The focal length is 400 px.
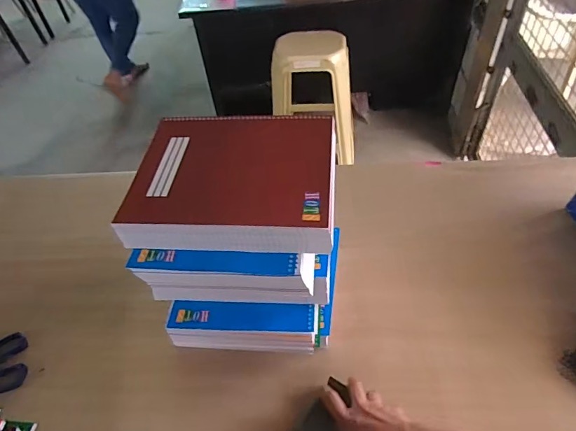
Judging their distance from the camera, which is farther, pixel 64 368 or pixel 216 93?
pixel 216 93

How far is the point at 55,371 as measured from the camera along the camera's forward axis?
660mm

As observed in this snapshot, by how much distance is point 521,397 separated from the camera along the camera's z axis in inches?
22.88

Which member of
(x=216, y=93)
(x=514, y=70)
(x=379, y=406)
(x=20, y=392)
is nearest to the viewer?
(x=379, y=406)

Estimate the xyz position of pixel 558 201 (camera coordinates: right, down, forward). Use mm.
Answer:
(576, -31, 841)

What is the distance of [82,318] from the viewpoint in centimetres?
70.0

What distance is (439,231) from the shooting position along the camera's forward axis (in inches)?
34.02

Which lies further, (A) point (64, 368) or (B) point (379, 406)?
(A) point (64, 368)

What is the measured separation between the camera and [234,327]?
0.569 meters

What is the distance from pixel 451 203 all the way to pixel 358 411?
55.9 centimetres

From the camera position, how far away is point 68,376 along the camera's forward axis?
0.660m

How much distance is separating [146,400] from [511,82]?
1984 mm

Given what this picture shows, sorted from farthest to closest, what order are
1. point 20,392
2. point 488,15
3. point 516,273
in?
point 488,15, point 516,273, point 20,392

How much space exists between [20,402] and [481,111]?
2.402 metres

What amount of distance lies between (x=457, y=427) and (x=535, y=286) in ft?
1.075

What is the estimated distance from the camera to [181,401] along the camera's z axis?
0.692 metres

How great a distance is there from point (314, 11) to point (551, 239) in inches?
90.10

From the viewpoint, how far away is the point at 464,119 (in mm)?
2404

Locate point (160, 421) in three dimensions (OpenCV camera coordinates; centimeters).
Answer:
(-21.5, 34.8, 66.7)

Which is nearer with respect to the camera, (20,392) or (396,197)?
(20,392)

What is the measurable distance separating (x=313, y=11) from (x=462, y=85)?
3.518ft

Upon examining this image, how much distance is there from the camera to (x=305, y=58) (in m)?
2.026

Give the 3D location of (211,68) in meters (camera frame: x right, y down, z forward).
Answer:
(-0.507, -0.983, 2.634)
